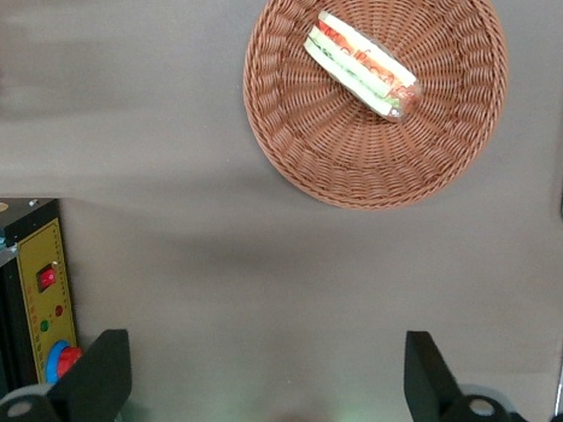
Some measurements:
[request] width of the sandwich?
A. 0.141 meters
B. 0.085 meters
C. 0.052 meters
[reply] C.
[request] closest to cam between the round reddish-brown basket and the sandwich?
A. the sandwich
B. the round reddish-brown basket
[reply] A.
